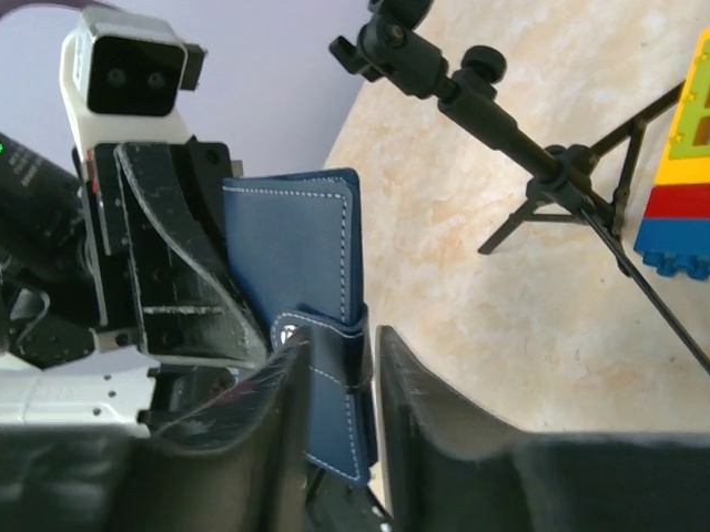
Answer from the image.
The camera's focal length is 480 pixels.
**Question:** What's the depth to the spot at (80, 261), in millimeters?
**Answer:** 284

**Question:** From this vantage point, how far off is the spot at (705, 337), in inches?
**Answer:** 9.5

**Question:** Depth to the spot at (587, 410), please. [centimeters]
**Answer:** 27.6

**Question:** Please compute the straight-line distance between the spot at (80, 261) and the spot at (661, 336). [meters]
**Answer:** 0.334

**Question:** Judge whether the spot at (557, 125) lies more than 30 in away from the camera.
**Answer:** Nope

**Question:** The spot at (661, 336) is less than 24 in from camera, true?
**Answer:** Yep

